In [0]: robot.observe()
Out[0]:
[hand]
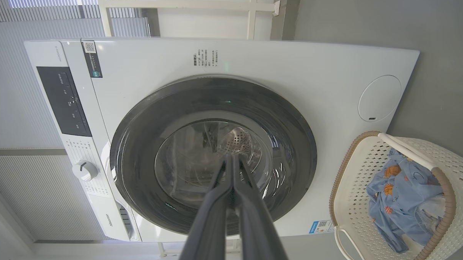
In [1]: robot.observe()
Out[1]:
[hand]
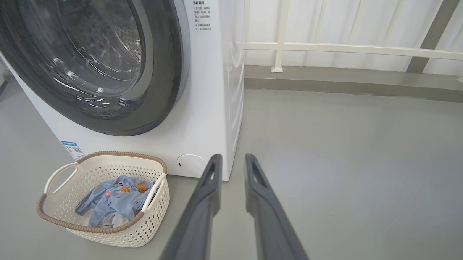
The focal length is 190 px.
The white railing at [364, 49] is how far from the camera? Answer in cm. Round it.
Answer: 101 cm
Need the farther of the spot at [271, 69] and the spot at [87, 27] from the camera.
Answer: the spot at [271, 69]
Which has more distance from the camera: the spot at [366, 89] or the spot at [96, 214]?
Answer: the spot at [366, 89]
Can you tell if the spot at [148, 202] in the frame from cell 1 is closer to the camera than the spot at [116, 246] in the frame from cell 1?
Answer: yes
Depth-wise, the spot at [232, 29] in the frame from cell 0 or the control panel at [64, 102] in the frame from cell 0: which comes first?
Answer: the control panel at [64, 102] in the frame from cell 0
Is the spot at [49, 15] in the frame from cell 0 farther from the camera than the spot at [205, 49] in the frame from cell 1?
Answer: yes
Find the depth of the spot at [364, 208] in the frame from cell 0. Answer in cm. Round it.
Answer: 48 cm
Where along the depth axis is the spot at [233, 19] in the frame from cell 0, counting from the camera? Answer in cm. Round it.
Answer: 105 cm
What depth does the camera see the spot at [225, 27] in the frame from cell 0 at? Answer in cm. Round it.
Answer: 107 cm
